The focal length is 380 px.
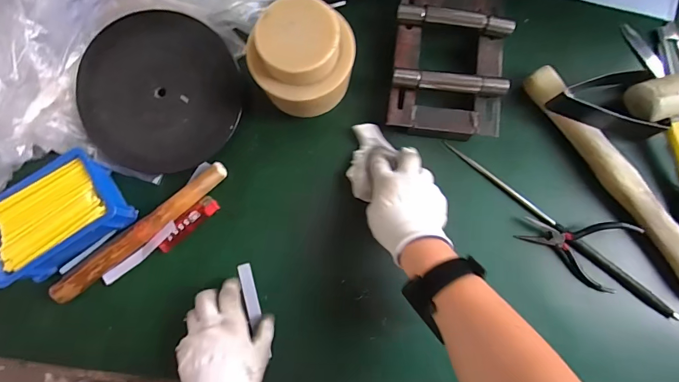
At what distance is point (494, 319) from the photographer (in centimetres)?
29.0

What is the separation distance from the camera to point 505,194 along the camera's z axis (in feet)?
1.539

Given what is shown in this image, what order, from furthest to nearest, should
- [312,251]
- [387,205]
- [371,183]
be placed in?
[312,251] > [371,183] > [387,205]

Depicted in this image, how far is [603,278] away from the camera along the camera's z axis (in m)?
0.454

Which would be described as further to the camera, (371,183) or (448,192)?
(448,192)

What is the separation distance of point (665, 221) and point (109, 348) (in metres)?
0.666

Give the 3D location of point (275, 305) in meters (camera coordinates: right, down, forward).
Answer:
(-0.079, 0.141, 0.467)

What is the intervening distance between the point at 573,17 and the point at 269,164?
18.10 inches

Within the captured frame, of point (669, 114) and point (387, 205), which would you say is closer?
point (387, 205)

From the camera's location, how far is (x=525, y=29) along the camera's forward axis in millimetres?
508

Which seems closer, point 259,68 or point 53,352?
point 259,68

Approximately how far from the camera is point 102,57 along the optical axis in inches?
18.40

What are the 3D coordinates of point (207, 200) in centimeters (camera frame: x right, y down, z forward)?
(-16.3, 1.2, 46.6)

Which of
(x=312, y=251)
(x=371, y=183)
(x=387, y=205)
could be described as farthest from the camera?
(x=312, y=251)

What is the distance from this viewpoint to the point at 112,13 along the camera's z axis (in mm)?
473

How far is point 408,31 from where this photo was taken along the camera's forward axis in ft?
1.567

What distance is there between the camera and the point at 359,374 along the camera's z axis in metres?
0.435

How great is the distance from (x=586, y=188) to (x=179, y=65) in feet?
1.754

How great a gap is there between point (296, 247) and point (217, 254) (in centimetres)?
10.0

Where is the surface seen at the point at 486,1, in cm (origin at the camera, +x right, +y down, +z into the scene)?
(19.5, -25.0, 49.5)

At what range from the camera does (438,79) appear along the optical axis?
446 mm

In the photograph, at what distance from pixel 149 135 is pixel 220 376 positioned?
29.8cm

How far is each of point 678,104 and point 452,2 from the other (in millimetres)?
293
